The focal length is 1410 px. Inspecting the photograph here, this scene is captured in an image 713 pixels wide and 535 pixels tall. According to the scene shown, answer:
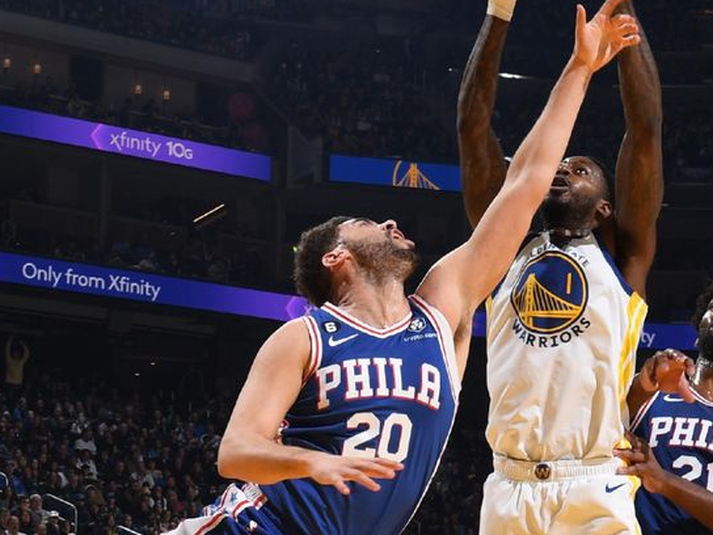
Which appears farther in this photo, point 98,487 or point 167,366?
point 167,366

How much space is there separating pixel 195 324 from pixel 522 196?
86.2 ft

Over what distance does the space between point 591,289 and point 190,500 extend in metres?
18.0

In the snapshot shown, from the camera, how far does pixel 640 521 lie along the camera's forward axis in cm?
517

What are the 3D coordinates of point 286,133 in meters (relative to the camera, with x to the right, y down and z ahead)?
(-1.56, -2.98, 31.35)

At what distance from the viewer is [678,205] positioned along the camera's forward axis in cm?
2978

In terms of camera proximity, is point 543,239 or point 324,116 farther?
point 324,116

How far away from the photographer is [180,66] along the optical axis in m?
30.8

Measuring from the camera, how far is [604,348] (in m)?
4.65

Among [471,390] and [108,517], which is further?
[471,390]

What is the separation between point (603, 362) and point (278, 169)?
1017 inches

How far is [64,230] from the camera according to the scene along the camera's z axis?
2941cm

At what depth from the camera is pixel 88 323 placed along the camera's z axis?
93.7 feet

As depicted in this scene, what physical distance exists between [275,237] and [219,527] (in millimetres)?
27575

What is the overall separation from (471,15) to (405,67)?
7.06ft

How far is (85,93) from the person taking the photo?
30763 mm

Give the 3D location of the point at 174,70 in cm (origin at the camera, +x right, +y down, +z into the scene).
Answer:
(-401, -436, 3119)

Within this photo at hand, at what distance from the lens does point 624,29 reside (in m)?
4.55

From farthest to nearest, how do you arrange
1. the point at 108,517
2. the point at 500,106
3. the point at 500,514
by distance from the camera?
the point at 500,106 > the point at 108,517 > the point at 500,514

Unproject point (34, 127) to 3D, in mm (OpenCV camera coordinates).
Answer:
(-6087, -2640, 26675)

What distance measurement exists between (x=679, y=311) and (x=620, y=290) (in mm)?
25756

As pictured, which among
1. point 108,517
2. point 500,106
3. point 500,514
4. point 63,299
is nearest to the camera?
point 500,514

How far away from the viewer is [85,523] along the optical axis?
1995 centimetres
